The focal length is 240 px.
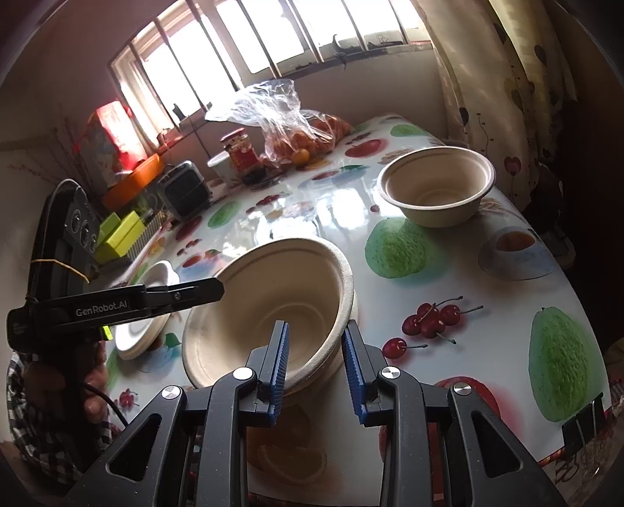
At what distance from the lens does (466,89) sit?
1.057 ft

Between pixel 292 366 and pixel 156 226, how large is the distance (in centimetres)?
74.3

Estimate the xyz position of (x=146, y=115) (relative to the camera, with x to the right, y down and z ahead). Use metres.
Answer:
(-0.689, -0.629, 0.680)

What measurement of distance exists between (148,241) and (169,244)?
0.224 meters

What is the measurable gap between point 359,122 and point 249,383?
0.750 m

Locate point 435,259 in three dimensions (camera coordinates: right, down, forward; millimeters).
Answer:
(117, -5, 206)

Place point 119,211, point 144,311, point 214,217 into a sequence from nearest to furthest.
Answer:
point 144,311
point 214,217
point 119,211

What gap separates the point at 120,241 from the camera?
0.574 meters

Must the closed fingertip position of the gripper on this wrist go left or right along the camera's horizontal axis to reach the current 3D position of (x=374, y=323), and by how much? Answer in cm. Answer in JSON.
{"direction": "right", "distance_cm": 5.1}

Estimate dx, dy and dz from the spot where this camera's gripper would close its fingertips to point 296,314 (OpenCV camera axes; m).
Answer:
(-0.013, 0.003, 0.060)

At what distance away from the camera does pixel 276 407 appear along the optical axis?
7.2 centimetres

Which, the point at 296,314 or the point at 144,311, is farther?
the point at 296,314

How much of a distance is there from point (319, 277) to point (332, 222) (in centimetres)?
15.1

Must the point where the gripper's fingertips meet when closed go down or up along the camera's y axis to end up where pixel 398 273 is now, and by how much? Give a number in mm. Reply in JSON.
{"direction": "up", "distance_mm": 29}

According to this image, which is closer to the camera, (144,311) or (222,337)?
(144,311)

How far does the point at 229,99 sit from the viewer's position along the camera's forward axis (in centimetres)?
48.9

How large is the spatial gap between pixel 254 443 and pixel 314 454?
0.051 m

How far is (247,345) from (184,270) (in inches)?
10.58

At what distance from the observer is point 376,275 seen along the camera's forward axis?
22.5 centimetres

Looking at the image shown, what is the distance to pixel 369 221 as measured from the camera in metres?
0.284

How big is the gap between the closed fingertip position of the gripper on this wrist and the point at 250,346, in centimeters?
8.0

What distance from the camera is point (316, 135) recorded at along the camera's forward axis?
48.7 centimetres

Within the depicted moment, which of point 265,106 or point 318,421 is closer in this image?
point 318,421

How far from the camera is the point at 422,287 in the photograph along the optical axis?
19.4cm

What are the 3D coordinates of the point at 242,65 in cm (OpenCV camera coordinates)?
(-23.5, -68.3, 58.6)

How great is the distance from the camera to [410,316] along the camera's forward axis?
18.2 cm

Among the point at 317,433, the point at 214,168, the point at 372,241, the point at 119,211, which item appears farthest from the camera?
the point at 119,211
